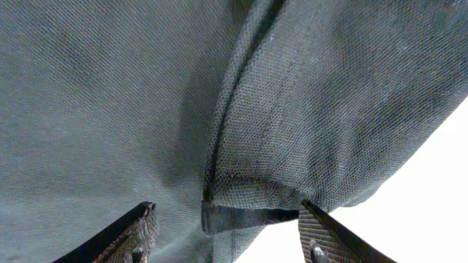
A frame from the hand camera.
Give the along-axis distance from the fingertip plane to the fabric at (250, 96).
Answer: 0.007 m.
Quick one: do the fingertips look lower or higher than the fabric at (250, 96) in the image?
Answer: Lower.
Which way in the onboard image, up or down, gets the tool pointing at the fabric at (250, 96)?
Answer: Up.
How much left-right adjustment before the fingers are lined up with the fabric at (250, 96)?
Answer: 0.007 m right.
